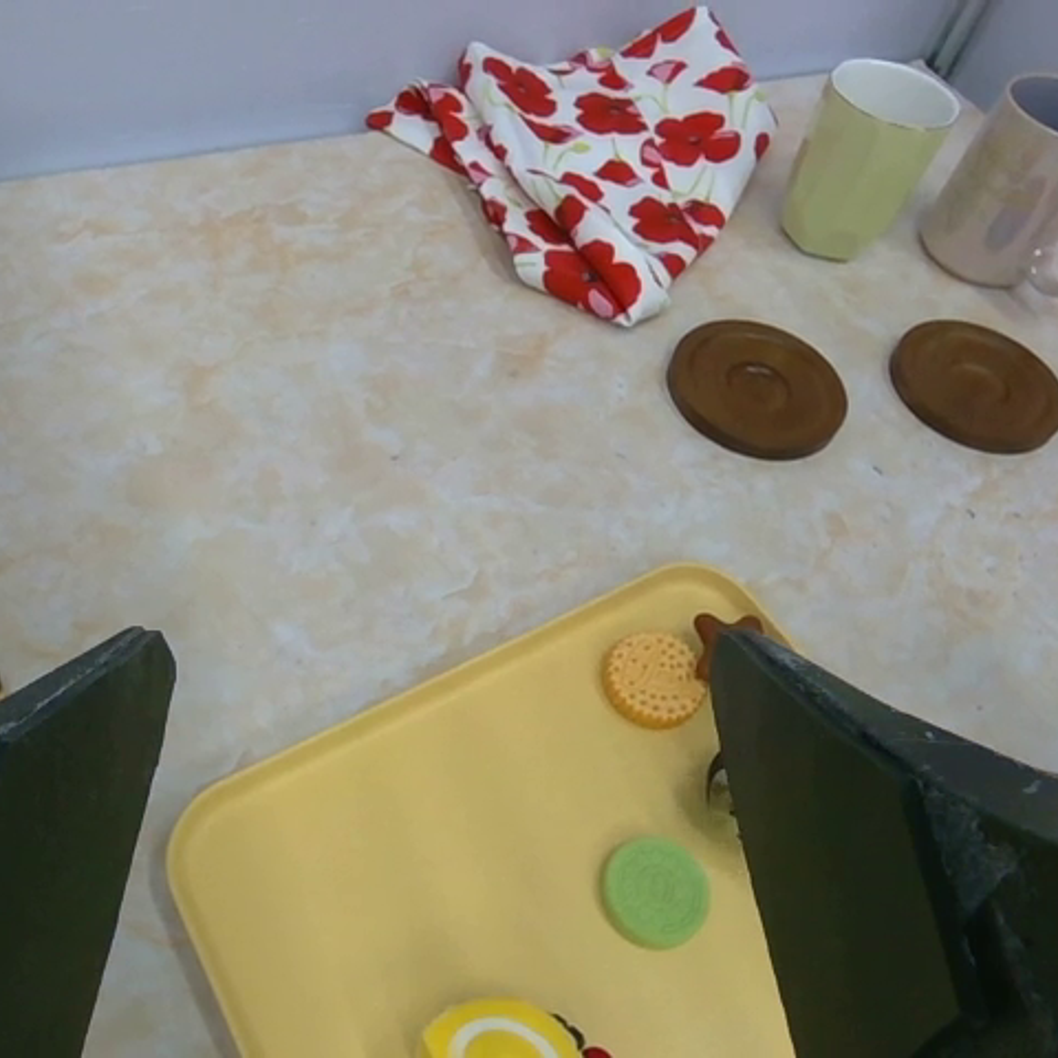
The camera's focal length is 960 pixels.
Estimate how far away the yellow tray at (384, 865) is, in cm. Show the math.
Real span ≈ 22.9 cm
Edge pixels: (178, 822), (709, 811)
Span in the image = √((709 - 178)² + (822 - 811)²) = 531 px
Depth = focal length × real span / span in the image = 960 × 22.9 / 531 = 41.4 cm
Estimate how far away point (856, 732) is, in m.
0.101
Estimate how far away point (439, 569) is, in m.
0.488
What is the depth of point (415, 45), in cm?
70.6
